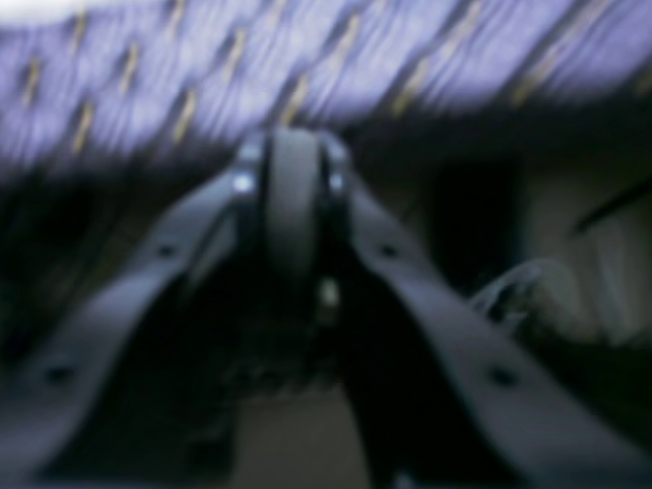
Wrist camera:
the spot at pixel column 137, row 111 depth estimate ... 19.5 centimetres
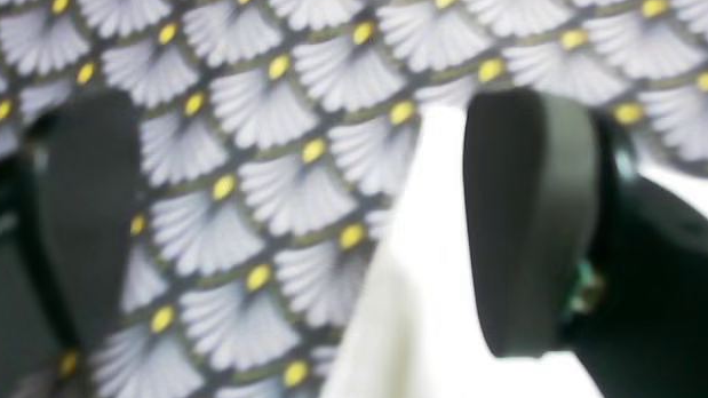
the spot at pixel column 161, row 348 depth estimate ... 17.1 centimetres
